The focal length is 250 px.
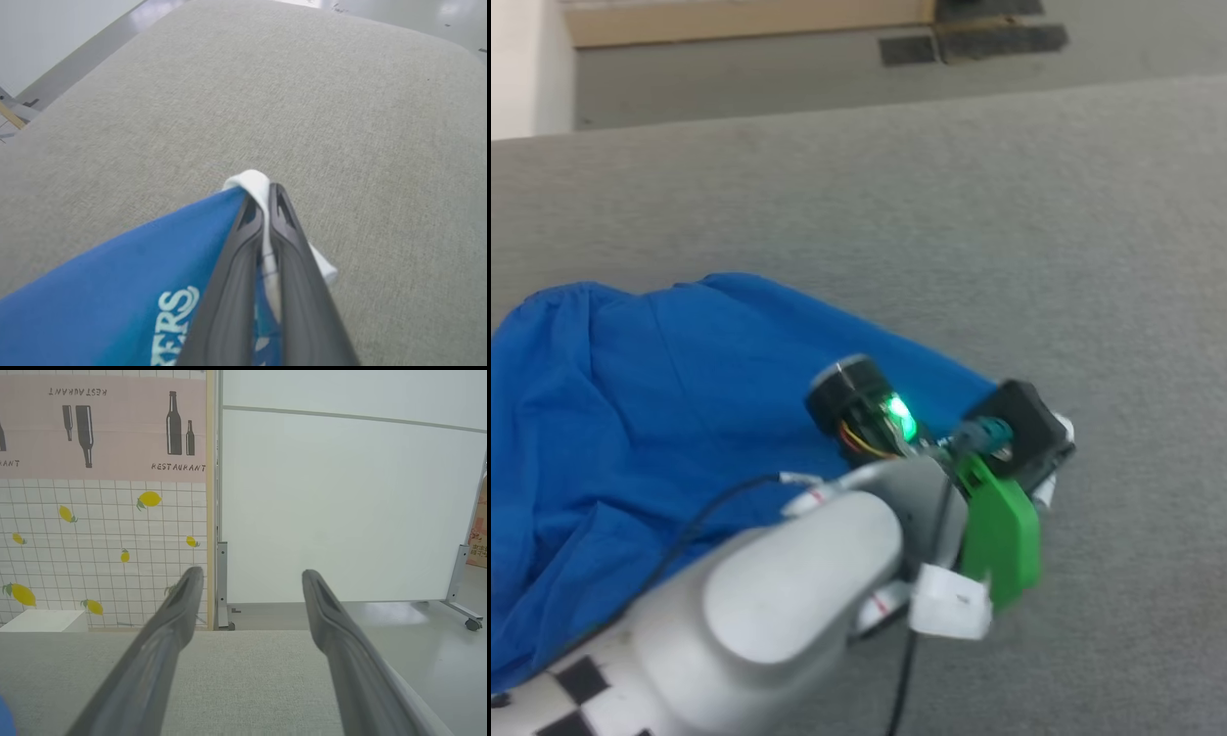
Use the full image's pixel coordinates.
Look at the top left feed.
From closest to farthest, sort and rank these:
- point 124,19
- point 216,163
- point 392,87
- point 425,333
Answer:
1. point 425,333
2. point 216,163
3. point 392,87
4. point 124,19

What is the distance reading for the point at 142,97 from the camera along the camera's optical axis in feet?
0.88

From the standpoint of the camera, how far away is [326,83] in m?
0.26

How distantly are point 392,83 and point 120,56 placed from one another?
0.34m

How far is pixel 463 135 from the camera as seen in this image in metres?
0.23

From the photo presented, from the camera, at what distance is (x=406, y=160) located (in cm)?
20.9

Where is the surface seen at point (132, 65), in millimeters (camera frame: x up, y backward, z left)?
(147, -309, 140)

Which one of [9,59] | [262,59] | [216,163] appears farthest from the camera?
[9,59]

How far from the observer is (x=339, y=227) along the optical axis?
180 mm

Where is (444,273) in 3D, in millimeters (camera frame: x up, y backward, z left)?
(-64, -164, -142)

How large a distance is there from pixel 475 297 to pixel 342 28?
33.4cm

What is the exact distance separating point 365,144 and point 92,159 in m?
0.25

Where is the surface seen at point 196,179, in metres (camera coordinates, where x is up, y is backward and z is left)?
(0.003, -0.205, 0.038)

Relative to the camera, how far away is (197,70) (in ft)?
0.93

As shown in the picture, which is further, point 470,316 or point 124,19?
point 124,19

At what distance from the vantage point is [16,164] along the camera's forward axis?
0.781ft

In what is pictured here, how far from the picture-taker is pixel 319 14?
338 mm

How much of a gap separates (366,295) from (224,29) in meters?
0.35

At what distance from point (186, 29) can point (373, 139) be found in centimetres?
29.5

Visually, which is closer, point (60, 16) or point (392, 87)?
point (392, 87)

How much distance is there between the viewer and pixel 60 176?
220 millimetres

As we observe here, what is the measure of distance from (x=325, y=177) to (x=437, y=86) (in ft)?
0.63

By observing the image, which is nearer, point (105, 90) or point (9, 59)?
point (105, 90)
